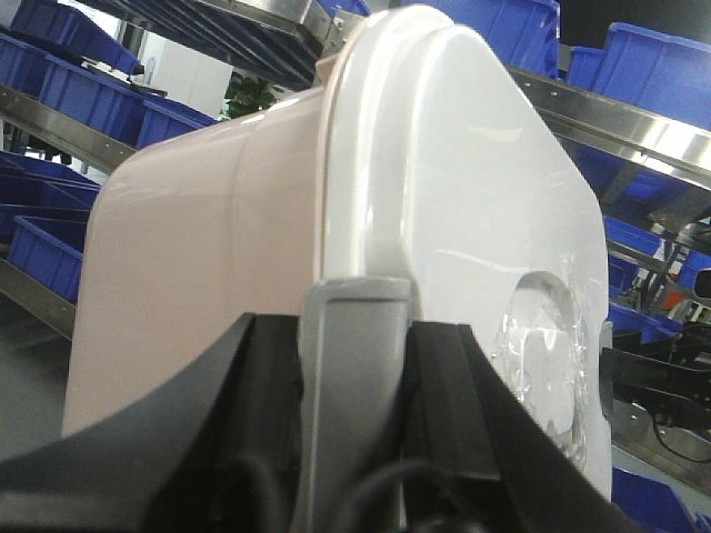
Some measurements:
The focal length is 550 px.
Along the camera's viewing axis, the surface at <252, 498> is 8 centimeters out.
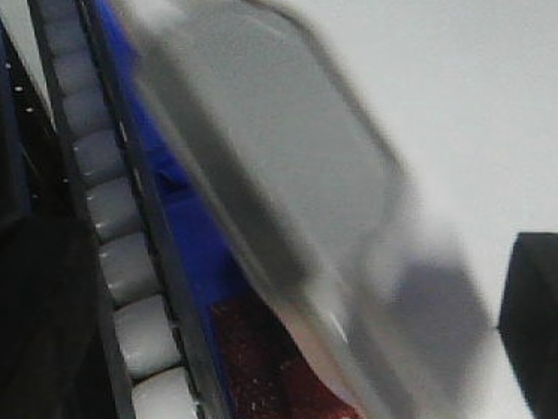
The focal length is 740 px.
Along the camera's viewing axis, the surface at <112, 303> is 35 centimeters out.
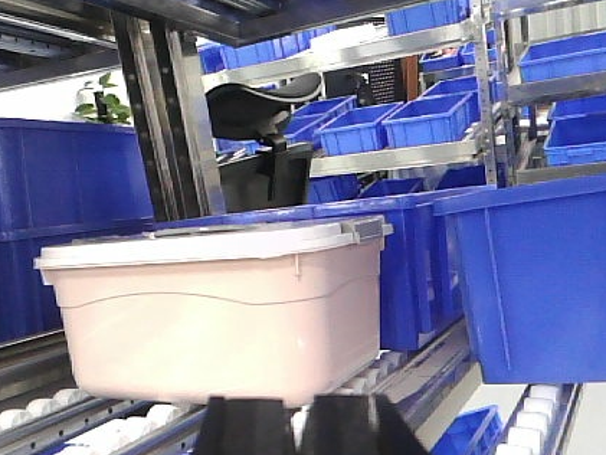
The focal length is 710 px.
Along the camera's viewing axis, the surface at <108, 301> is 66 centimeters out.
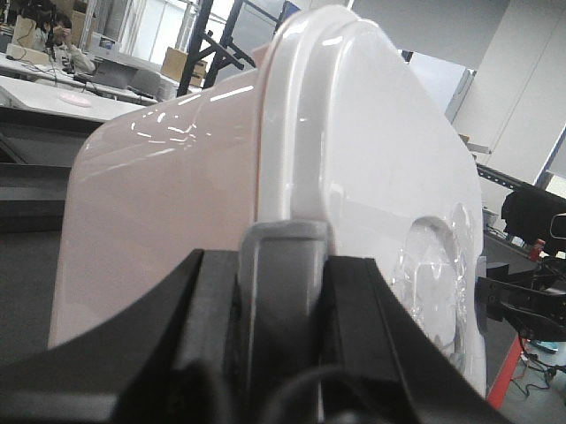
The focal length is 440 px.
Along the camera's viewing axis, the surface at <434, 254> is 21 centimeters out.
